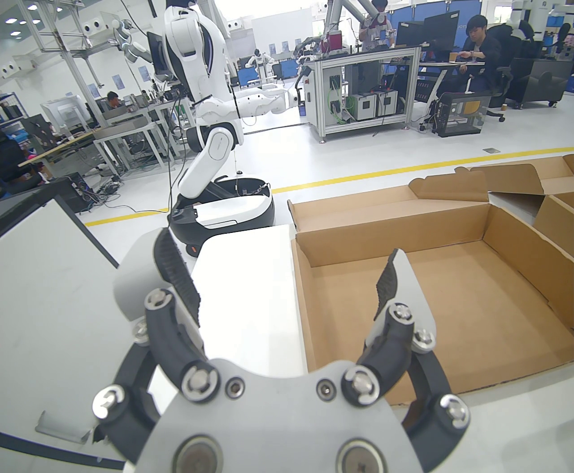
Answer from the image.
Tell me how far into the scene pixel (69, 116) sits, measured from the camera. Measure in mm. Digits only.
2770
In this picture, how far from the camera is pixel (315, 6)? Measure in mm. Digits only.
3809
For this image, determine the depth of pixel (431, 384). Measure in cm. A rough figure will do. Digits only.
7
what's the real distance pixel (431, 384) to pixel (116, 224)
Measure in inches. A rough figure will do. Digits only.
105
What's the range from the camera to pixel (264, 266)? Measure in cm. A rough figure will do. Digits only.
39
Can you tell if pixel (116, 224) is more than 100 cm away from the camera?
yep
